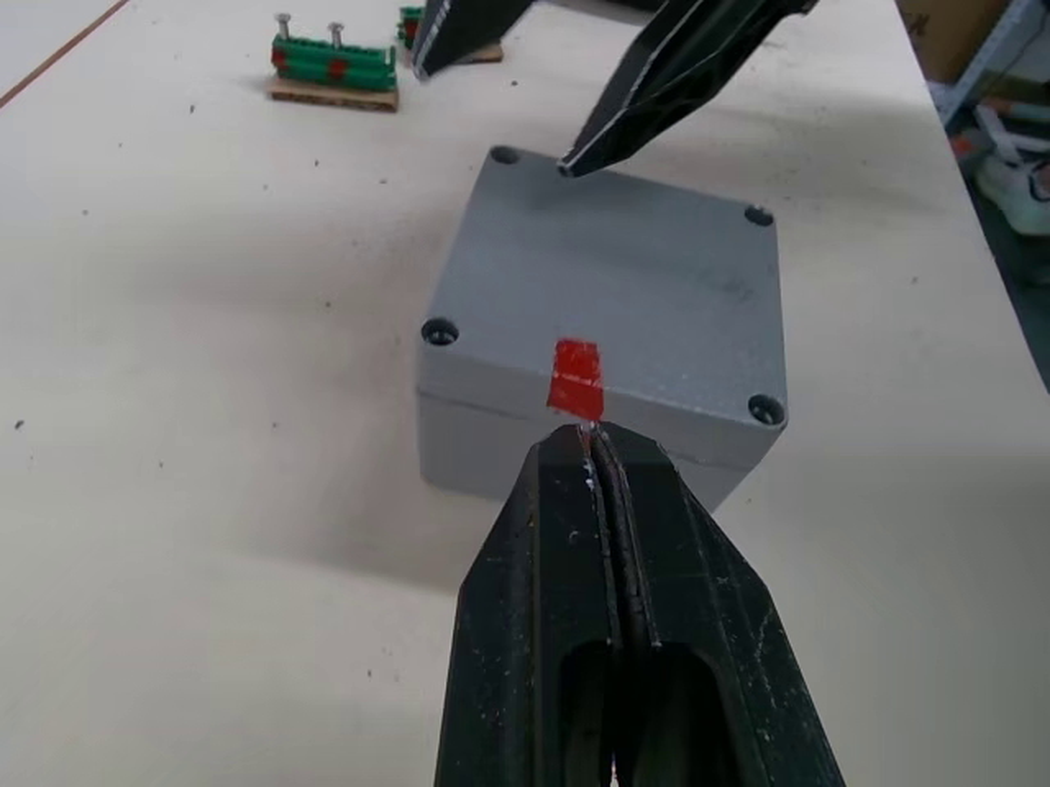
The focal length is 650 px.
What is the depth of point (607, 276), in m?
0.144
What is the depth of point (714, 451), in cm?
13.4
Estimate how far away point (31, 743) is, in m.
0.123
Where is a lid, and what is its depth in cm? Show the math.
Position in the image: (632, 295)
Edges: (447, 266), (783, 348)
Size in pixels = √((783 − 447)² + (348 − 266)²) = 346 px
True size ≈ 7.4 cm
Distance = focal length × true size / size in pixels = 650 × 7.4 / 346 = 13.9 cm
